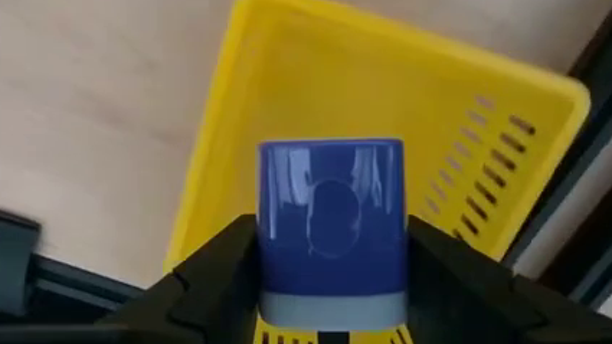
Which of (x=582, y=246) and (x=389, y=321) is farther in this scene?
(x=582, y=246)

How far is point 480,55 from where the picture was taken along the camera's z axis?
0.135m

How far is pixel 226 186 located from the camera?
0.206m

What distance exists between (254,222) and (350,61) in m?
0.107

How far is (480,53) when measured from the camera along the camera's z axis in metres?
0.134

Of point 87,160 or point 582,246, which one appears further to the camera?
point 582,246

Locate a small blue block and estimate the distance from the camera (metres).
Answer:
(331, 222), 0.084 metres

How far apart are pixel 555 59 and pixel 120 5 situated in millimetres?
177

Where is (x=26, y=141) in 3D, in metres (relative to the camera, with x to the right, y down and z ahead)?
(-0.121, -0.013, 0.194)

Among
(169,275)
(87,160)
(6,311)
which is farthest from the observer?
(6,311)

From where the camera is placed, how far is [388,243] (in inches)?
3.35

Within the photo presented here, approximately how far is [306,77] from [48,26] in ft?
0.341

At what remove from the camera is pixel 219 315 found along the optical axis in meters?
0.066

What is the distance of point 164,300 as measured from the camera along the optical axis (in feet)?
0.215

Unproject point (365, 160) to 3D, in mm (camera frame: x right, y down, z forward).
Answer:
(10, -2, 84)

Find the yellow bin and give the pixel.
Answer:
[248,64]

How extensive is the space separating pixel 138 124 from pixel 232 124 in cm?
4.1

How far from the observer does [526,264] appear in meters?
0.237

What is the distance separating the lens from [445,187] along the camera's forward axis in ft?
0.650
